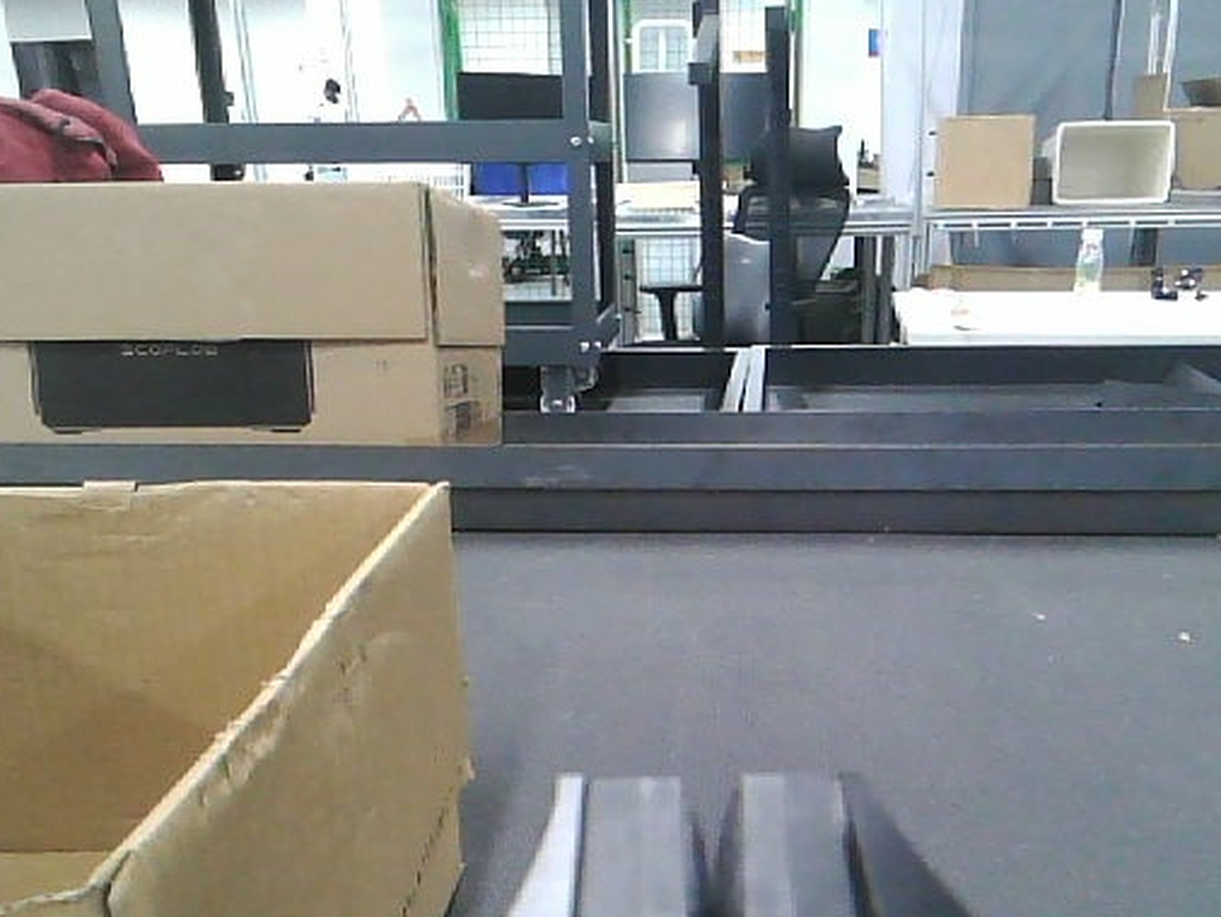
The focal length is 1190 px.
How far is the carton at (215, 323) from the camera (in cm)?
100.9
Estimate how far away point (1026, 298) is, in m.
2.37
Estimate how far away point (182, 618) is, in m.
0.55
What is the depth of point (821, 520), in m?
1.01
